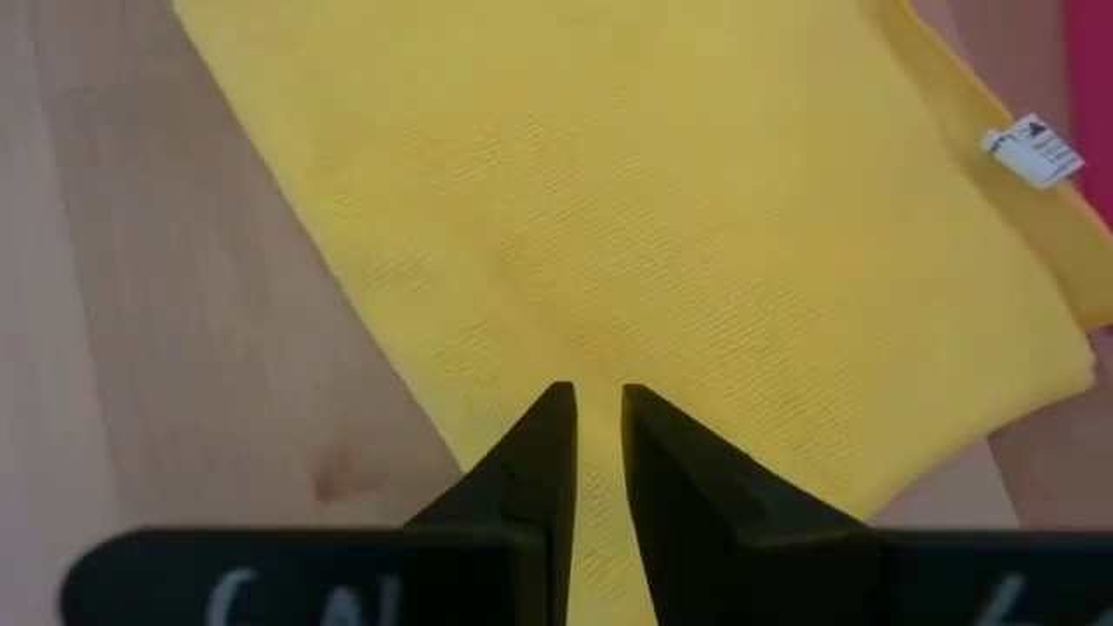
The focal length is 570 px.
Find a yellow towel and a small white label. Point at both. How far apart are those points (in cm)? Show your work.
Yellow towel: pixel (666, 193), depth: about 16.6 cm
Small white label: pixel (1026, 146), depth: about 16.6 cm
Difference across the image: about 10.9 cm
Depth difference = 16.6 - 16.6 = 0.0 cm
Straight-line distance = sqrt(difference across the image^2 + depth difference^2) = sqrt(10.9^2 + 0.0^2) = 10.9 cm
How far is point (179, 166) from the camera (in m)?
0.156
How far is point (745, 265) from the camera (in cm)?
16.4
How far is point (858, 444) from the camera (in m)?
0.157
